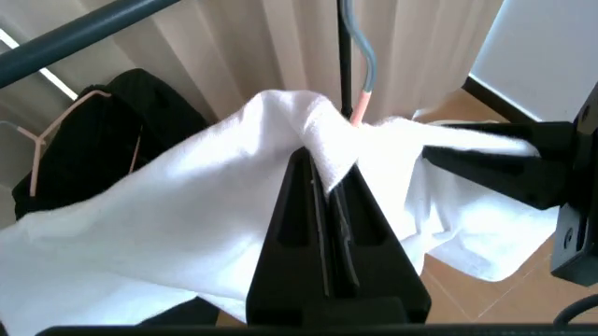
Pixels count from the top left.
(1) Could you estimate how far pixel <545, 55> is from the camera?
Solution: 1142 millimeters.
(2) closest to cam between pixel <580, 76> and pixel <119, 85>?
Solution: Pixel <119, 85>.
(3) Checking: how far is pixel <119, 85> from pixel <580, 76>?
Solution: 1462 millimeters.
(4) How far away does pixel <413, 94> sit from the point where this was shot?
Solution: 1319 millimeters.
